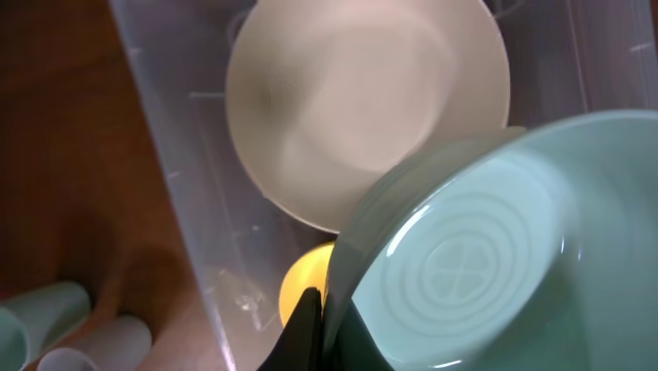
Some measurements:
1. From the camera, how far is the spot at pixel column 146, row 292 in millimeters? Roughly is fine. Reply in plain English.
Somewhere near 392 mm.
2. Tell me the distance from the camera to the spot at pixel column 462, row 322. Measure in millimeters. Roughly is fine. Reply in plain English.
It's 136 mm away.
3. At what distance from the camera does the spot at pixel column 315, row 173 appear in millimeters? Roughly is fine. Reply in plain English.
It's about 295 mm away.
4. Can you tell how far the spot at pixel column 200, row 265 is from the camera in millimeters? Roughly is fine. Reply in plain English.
Its depth is about 373 mm.
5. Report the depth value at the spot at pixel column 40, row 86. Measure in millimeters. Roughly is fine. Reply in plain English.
Maybe 374 mm.
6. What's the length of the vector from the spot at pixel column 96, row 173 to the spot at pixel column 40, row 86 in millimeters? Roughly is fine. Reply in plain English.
Looks like 114 mm.
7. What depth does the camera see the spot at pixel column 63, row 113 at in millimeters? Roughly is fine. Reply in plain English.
Looks like 374 mm.
